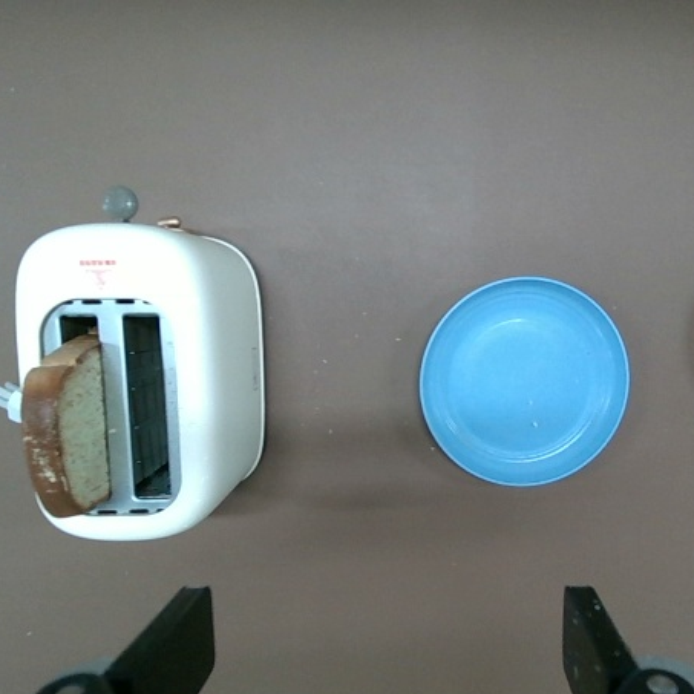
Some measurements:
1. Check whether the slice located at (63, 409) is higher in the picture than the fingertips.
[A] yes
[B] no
A
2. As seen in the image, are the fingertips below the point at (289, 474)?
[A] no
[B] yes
B
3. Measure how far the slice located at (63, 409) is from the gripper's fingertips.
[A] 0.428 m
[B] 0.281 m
B
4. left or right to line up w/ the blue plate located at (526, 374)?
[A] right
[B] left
A
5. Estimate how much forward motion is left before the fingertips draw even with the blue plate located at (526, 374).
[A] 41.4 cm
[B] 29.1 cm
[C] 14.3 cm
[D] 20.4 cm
A
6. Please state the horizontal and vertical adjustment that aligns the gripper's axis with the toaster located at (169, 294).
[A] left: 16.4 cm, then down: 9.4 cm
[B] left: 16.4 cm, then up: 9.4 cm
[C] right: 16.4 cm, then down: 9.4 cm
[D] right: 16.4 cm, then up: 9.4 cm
B
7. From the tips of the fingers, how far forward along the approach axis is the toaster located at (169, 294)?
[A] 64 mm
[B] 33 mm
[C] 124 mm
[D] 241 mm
D
